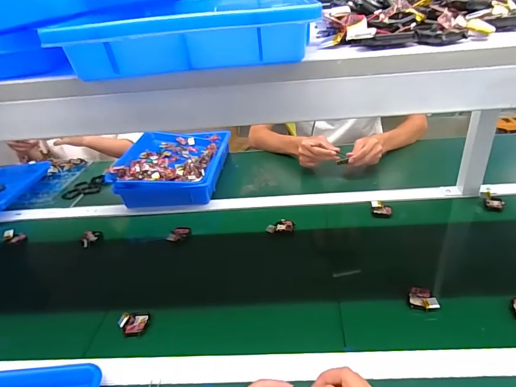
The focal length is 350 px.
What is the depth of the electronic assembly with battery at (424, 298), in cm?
59.7
